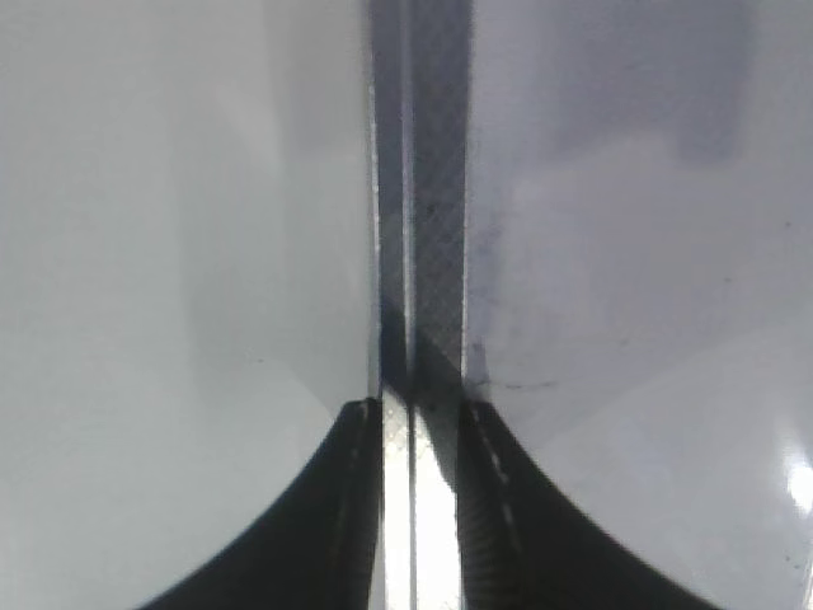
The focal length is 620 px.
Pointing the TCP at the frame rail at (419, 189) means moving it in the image up.
